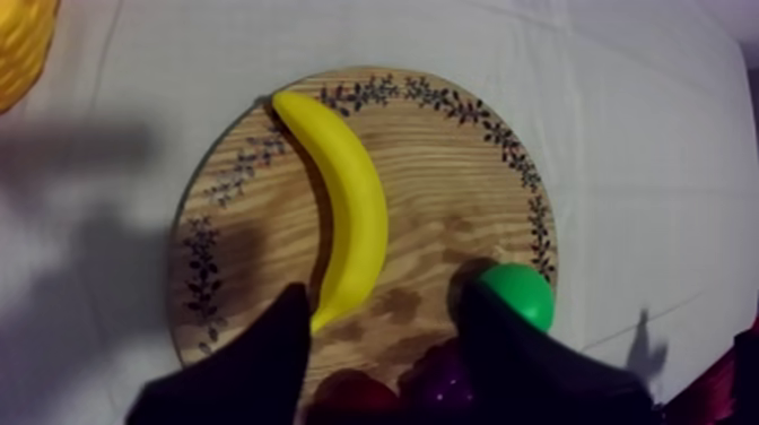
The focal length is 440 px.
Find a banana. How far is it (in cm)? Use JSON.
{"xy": [325, 136], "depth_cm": 26.0}
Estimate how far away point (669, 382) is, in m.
0.513
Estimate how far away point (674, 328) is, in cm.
51.6
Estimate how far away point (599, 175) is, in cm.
43.5
